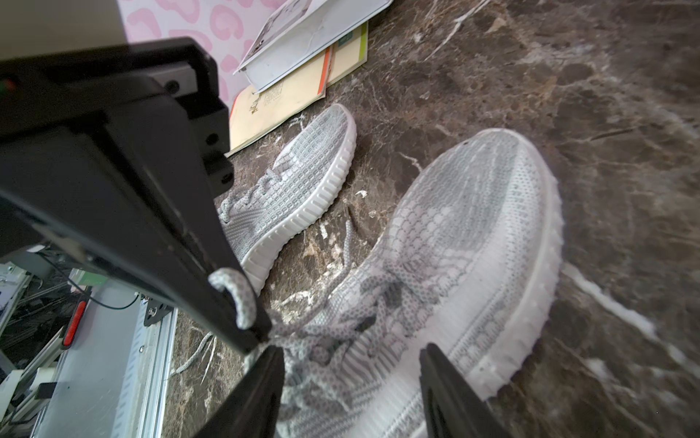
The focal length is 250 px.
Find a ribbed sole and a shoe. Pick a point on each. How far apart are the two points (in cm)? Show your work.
Ribbed sole: at (259, 260), depth ≈ 24.1 cm
Shoe: at (283, 204), depth ≈ 23.1 cm
Gap in the image plane ≈ 5.7 cm
Depth gap = 24.1 − 23.1 = 1.0 cm
Straight-line distance = √(gap in the image plane² + depth gap²) = √(5.7² + 1.0²) = 5.8 cm
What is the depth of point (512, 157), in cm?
12.1
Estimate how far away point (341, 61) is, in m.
0.33
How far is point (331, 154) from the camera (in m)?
0.23
